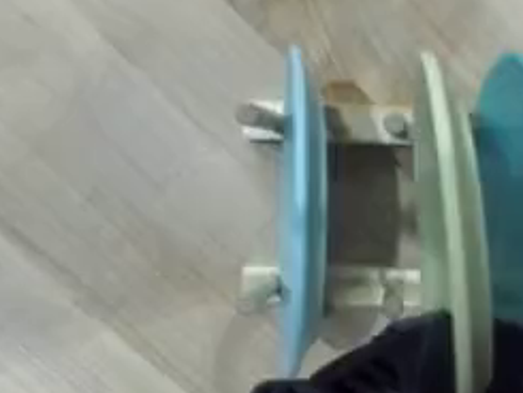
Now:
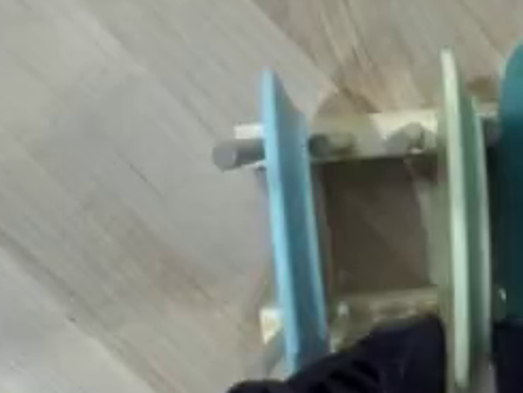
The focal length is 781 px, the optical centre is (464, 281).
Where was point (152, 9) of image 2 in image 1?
[148, 22]
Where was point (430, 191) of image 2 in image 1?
[404, 179]
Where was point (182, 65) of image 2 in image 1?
[175, 70]
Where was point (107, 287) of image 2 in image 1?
[109, 272]
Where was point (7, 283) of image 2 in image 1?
[15, 273]
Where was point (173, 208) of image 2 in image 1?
[169, 198]
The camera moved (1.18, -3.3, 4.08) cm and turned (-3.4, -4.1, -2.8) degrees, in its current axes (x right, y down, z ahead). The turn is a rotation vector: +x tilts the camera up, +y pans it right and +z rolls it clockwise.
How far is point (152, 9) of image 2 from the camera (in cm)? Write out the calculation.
Match in image 1: (148, 22)
Lens distortion: small
With the camera's turn undone = (148, 22) rotated by (3.4, 4.1, 2.8) degrees = (219, -37)
Shift in x = 219 - 152 = 67 px
Pixels from centre = 219 - 464 = -245 px
Depth = (focal length * move right - pixels from centre * move ahead) / shift = (781 * 1.18 - (-245) * 4.08) / 67 = (921.58 - (-999.6)) / 67 = 1921.18 / 67 = 28.7 cm
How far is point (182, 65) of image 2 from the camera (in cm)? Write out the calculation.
Match in image 1: (175, 70)
Lens distortion: small
With the camera's turn undone = (175, 70) rotated by (3.4, 4.1, 2.8) degrees = (244, 12)
Shift in x = 244 - 182 = 62 px
Pixels from centre = 244 - 464 = -220 px
Depth = (focal length * move right - pixels from centre * move ahead) / shift = (781 * 1.18 - (-220) * 4.08) / 62 = (921.58 - (-897.6)) / 62 = 1819.18 / 62 = 29.3 cm
